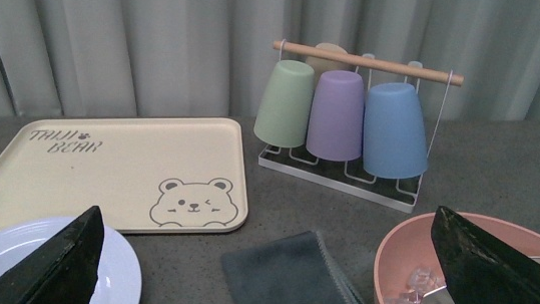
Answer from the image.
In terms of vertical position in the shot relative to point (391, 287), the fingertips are further up.
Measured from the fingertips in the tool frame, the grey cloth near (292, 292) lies 0.060 m to the right, 0.289 m down and 0.198 m forward.
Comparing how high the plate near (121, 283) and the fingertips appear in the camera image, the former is lower.
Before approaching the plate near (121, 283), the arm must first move 0.115 m to the left and 0.271 m down.
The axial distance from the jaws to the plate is 0.193 m.
